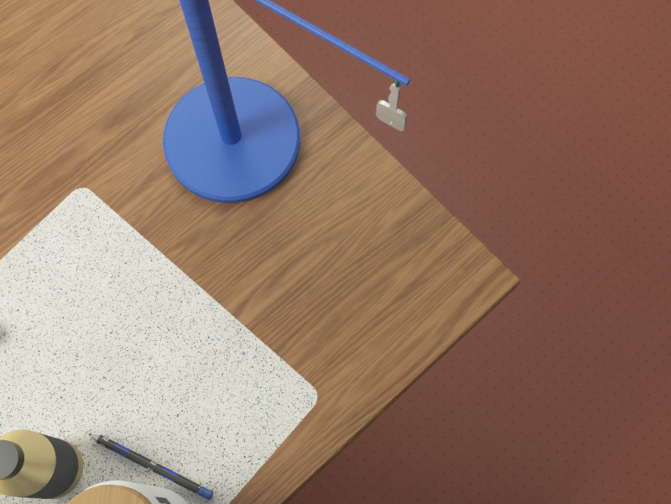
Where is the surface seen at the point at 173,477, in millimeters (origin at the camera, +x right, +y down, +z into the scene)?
(-149, 207, 722)

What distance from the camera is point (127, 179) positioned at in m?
0.83

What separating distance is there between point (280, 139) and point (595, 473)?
0.93 m

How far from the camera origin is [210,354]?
767 mm

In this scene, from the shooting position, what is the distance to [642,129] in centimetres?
162.3

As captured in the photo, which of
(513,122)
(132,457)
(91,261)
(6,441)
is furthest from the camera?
(513,122)

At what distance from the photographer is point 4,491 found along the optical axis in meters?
0.64

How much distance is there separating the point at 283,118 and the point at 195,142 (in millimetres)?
96

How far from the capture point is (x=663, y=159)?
63.08 inches

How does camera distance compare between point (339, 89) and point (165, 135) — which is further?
point (339, 89)

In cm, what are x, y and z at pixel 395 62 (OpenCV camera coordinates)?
(12.7, -40.2, 167.4)

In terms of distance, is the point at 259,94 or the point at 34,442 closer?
the point at 34,442

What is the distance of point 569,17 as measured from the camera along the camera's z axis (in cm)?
171.0

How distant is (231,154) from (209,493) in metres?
0.34

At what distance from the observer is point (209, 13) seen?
62.1 centimetres

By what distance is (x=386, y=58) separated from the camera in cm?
167.7

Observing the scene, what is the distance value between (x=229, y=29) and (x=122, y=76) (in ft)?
0.43
